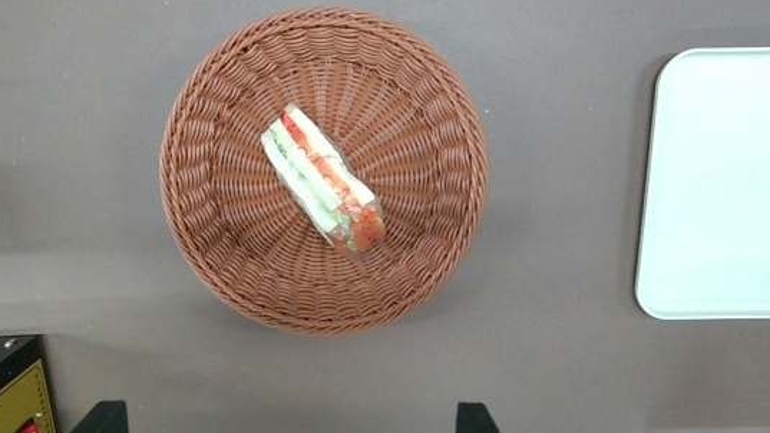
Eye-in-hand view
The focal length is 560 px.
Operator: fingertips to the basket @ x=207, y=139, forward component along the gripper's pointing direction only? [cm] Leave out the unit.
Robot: 38.3
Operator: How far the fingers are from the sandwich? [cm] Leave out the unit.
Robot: 30.1
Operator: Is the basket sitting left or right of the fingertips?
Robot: left
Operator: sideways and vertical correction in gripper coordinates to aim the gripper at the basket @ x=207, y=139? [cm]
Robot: left: 11.0 / up: 7.8
